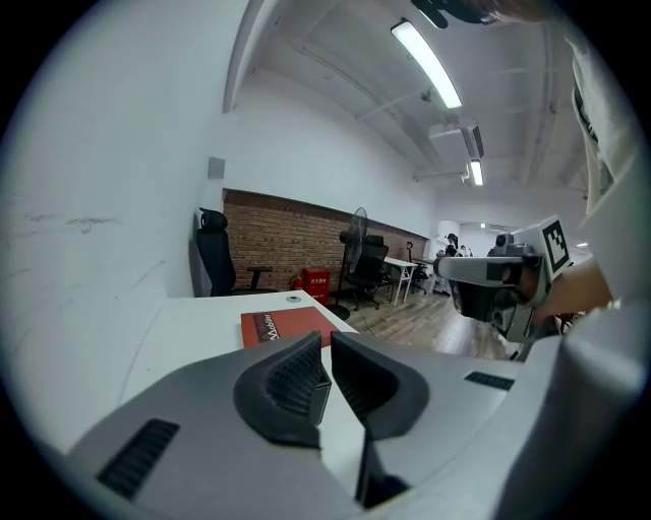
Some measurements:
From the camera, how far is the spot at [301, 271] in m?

About 2.1 m

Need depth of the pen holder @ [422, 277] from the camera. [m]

I don't see any pen holder in this image.

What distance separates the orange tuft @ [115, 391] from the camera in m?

I can't spot any orange tuft.

